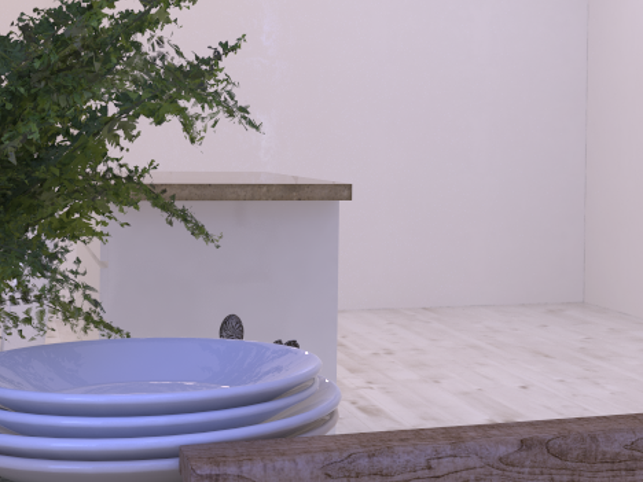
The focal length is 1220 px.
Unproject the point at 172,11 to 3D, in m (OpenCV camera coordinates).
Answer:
(-0.80, -1.23, 6.58)

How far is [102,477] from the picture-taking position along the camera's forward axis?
44 centimetres

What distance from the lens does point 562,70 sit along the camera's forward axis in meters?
7.17

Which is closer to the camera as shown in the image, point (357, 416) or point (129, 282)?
point (129, 282)

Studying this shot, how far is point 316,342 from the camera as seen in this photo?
3490 millimetres

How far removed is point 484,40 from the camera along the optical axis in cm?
703

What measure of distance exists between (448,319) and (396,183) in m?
0.87

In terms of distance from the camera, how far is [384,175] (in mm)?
6946

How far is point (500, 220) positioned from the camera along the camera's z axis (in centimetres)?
715

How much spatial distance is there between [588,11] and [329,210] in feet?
13.9

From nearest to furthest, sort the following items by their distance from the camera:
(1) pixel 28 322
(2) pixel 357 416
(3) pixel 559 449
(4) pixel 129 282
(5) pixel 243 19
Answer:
(3) pixel 559 449
(1) pixel 28 322
(4) pixel 129 282
(2) pixel 357 416
(5) pixel 243 19

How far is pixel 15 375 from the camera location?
525 millimetres

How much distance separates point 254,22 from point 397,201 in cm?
129

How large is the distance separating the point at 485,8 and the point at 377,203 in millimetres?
1316

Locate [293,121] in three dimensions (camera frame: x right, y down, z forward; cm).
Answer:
(-16, -67, 679)

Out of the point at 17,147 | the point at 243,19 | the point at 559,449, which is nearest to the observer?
the point at 559,449

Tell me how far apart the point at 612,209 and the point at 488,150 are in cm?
80

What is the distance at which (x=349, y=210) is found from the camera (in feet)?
22.7

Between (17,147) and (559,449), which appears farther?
(17,147)

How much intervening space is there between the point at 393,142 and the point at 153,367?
6.43 m

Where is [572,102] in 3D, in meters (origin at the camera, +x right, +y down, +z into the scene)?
(1.51, -0.83, 7.20)

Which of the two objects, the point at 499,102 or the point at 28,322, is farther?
the point at 499,102

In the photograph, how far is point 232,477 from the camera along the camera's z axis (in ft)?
1.37
